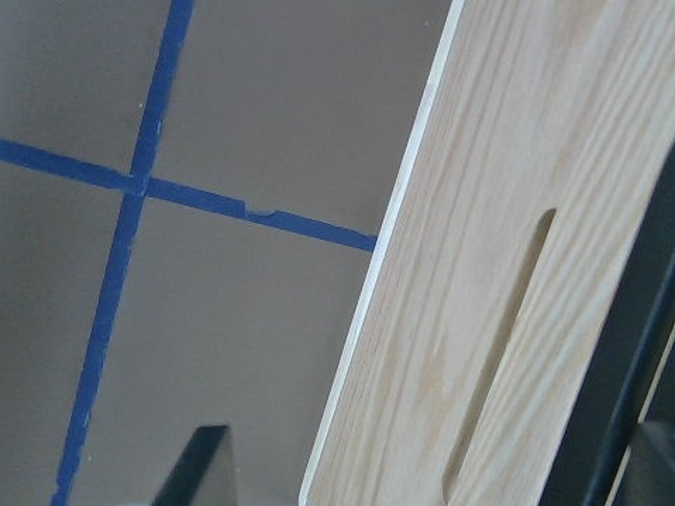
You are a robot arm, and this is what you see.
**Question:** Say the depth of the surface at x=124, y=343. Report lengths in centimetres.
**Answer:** 35.5

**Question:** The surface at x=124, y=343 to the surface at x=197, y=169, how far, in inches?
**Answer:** 3.9

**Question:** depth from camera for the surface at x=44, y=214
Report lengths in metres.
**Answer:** 0.329

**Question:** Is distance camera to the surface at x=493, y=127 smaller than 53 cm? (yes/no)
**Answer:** yes

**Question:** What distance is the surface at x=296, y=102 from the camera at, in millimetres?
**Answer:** 346

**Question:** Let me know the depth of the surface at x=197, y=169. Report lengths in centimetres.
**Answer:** 34.2

